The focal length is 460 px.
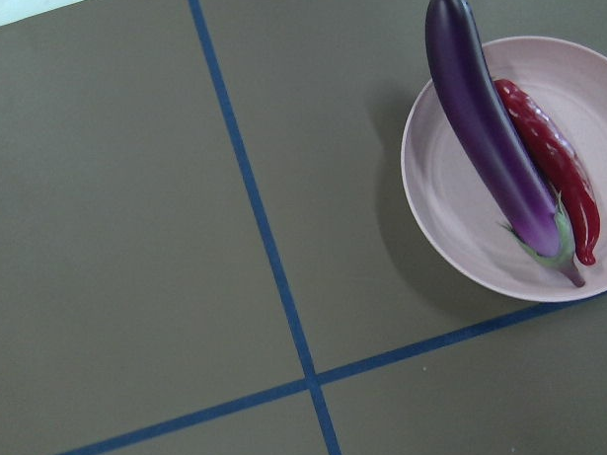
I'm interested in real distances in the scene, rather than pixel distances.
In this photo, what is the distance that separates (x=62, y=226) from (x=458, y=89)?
1.150ft

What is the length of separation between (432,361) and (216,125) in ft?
0.915

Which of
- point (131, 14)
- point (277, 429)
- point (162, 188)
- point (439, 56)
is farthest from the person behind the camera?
point (131, 14)

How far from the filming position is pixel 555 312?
38.8cm

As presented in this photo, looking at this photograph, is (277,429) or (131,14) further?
(131,14)

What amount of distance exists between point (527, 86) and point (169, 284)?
36.1 centimetres

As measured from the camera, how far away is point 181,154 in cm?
41.3

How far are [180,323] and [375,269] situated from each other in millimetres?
173

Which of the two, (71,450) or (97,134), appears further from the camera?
(97,134)

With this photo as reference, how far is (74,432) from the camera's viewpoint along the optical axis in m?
0.376

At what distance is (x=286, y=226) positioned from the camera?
1.317ft

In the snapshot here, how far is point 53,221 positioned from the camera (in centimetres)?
40.5

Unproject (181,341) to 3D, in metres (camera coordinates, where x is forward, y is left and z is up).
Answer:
(0.387, 0.103, -0.097)

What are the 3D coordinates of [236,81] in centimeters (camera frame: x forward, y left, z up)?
(42.4, 6.2, 13.4)

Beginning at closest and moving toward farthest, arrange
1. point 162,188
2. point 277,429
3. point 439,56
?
point 439,56, point 277,429, point 162,188

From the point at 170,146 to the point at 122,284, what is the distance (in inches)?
5.08

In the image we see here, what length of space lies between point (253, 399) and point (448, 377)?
6.42 inches

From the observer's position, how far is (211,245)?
1.312 feet

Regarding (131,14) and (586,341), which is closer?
(586,341)

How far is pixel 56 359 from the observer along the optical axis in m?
0.385

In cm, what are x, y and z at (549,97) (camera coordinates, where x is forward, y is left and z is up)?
(40.9, -21.8, 11.6)

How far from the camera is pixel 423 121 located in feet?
1.291

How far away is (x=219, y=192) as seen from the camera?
40.7 cm
